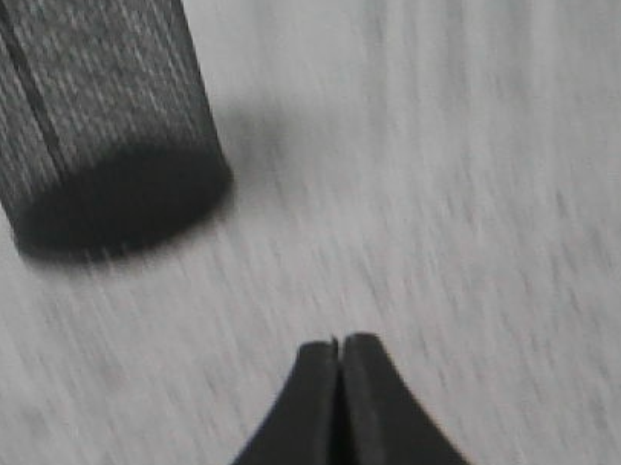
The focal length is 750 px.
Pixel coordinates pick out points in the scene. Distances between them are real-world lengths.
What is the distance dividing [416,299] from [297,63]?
0.628ft

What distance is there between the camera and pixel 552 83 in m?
0.312

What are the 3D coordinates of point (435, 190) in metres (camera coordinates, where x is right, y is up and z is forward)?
(0.044, 0.015, 0.262)

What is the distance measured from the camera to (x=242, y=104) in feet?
1.135

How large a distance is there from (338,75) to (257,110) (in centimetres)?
4.5

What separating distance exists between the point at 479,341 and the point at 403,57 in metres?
0.197

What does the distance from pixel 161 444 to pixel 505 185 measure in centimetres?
14.1

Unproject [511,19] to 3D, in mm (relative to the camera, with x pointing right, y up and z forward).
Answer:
(103, 110, 376)

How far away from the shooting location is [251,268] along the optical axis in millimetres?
245

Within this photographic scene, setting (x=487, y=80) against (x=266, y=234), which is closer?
(x=266, y=234)

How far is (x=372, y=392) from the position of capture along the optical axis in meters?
0.094

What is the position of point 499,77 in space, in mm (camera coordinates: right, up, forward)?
(84, 69, 326)

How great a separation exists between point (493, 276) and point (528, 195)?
0.144 feet

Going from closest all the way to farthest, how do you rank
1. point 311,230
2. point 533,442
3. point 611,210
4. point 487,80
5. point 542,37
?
1. point 533,442
2. point 611,210
3. point 311,230
4. point 487,80
5. point 542,37

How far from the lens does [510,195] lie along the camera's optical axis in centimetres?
25.3

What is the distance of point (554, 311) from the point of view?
205 millimetres

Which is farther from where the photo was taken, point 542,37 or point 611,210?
point 542,37

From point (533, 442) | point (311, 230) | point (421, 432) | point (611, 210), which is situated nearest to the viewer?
point (421, 432)

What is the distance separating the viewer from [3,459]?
0.652ft

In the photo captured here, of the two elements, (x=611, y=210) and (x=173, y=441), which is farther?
(x=611, y=210)

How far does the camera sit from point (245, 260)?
9.80 inches

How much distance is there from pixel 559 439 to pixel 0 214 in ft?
0.737

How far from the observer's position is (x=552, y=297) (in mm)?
209
